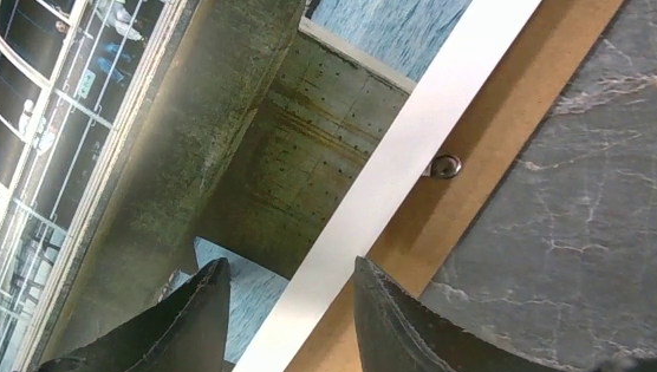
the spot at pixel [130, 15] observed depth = 5 in.
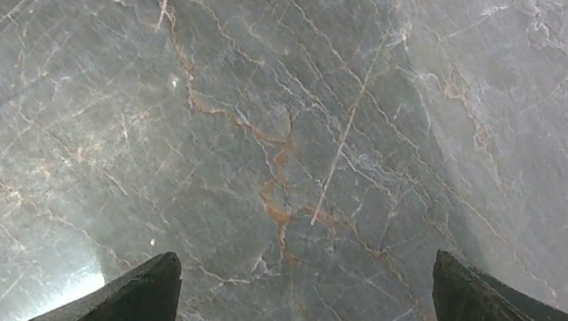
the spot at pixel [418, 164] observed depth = 8 in.
